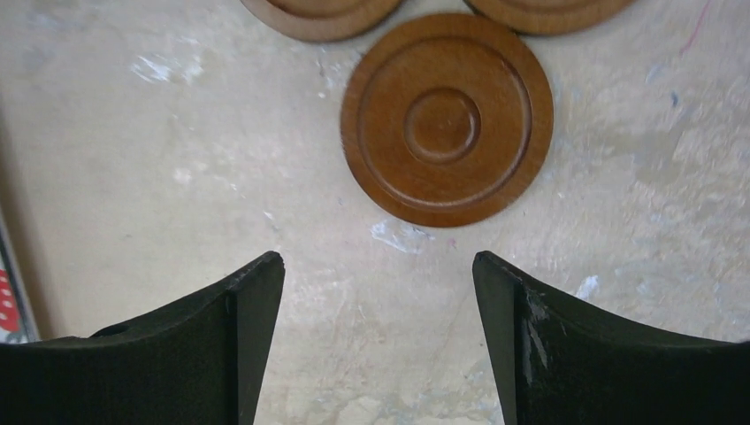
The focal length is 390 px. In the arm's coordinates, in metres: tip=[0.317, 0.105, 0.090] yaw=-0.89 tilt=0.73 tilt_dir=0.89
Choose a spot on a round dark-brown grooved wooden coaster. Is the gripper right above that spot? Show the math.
Round dark-brown grooved wooden coaster: pixel (446, 110)
Going straight down, the gripper lands at: (401, 223)
Error right in the picture ~ 0.023 m
Error up in the picture ~ 0.061 m
Picture right, in the arm's axes = (cos(yaw), sin(yaw)) = (cos(-0.89), sin(-0.89)) = (0.629, -0.777)
Picture up, in the arm's axes = (-sin(yaw), cos(yaw)) = (0.777, 0.629)
Move = error right * picture right + error up * picture up = 0.023 * (0.629, -0.777) + 0.061 * (0.777, 0.629) = (0.062, 0.020) m
Target = tip + move = (0.317, 0.105) + (0.062, 0.020) = (0.379, 0.125) m
Length of the move = sqrt(0.062**2 + 0.020**2) = 0.065 m
Lined up (within 0.02 m)? 0.065 >= 0.02, so no
